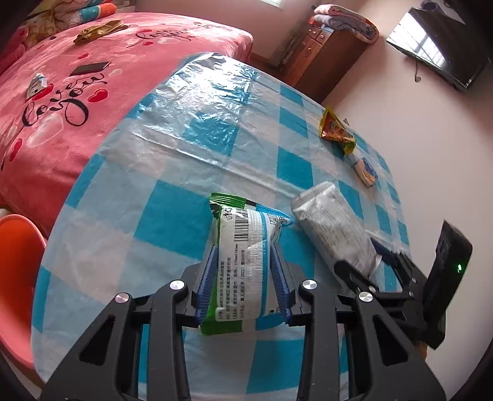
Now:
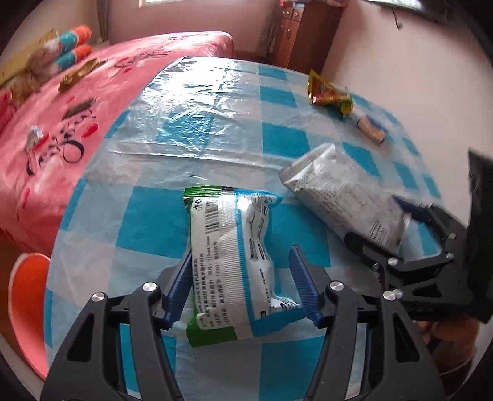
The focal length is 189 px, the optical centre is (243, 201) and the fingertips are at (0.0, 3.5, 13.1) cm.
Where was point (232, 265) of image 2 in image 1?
[255, 271]
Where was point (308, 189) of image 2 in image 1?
[311, 221]
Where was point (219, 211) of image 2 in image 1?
[249, 224]
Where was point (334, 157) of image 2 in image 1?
[334, 197]
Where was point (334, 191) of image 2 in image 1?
[330, 226]
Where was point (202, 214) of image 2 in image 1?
[232, 223]
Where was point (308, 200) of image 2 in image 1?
[309, 229]
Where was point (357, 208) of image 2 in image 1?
[344, 244]
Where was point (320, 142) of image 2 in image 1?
[322, 177]
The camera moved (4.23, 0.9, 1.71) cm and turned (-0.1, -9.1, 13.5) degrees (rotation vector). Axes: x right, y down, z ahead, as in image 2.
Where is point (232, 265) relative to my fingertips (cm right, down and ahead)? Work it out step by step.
Same point in image 1: (255, 271)
Lens distortion: small
With the camera's turn undone = (255, 271) rotated by (0.1, 9.1, -13.5) degrees = (302, 264)
Parallax in x = 302 − 232 = 70 px
Pixels from centre = 302 − 243 = 59 px
Depth = (focal length × move right − pixels from centre × move ahead) / parallax = (189 × 4.23 − 59 × 1.71) / 70 = (799.47 − 100.89) / 70 = 698.58 / 70 = 10.0 cm
Right of the camera = (x − centre x) × depth / focal length = (232 − 243) × 10.0 / 189 = -0.6 cm
Down from the camera = (y − centre y) × depth / focal length = (265 − 201) × 10.0 / 189 = 3.4 cm
From the fingertips = (right, down, depth) − fingertips = (-0.6, 3.4, 10.0) − (0.0, 3.5, 13.1) = (-0.6, -0.1, -3.1) cm
Is that point where the fingertips would close? maybe
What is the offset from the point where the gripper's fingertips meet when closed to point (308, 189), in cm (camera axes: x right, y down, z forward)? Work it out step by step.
Same point in image 1: (311, 221)
Lens distortion: small
With the camera's turn undone = (311, 221) rotated by (0.1, 9.1, -13.5) degrees = (350, 201)
Parallax in x = 350 − 308 = 42 px
Pixels from centre = 350 − 243 = 107 px
Depth = (focal length × move right − pixels from centre × move ahead) / parallax = (189 × 4.23 − 107 × 1.71) / 42 = (799.47 − 182.97) / 42 = 616.5 / 42 = 14.7 cm
Right of the camera ≈ 5.3 cm
Down from the camera ≈ -1.0 cm
From the fingertips = (right, down, depth) − fingertips = (5.3, -1.0, 14.7) − (0.0, 3.5, 13.1) = (5.3, -4.5, 1.6) cm
Is that point where the fingertips would close? no
